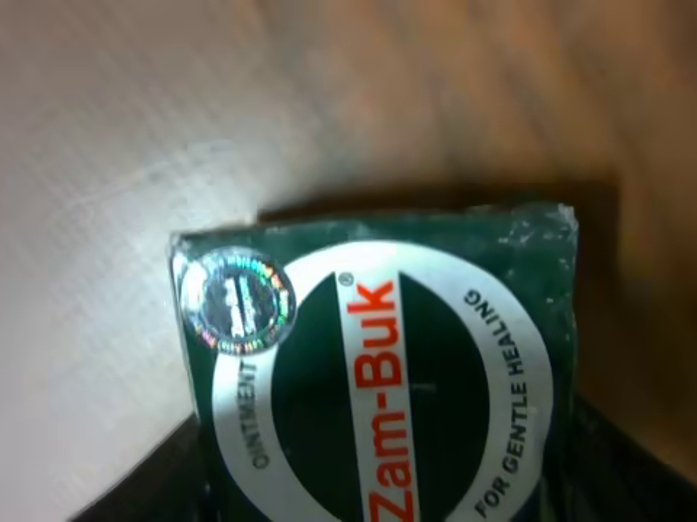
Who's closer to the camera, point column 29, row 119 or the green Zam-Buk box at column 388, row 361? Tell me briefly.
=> The green Zam-Buk box at column 388, row 361 is closer to the camera.
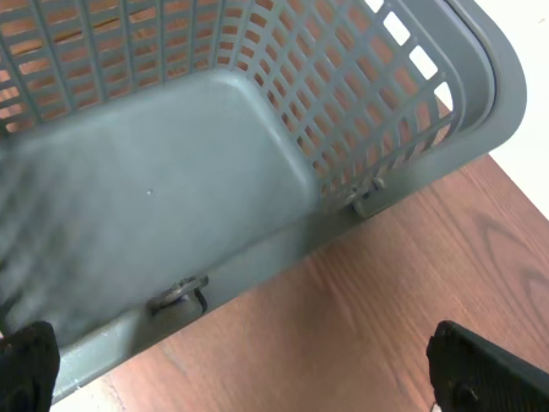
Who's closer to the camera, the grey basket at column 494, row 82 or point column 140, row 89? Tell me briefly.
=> The grey basket at column 494, row 82 is closer to the camera.
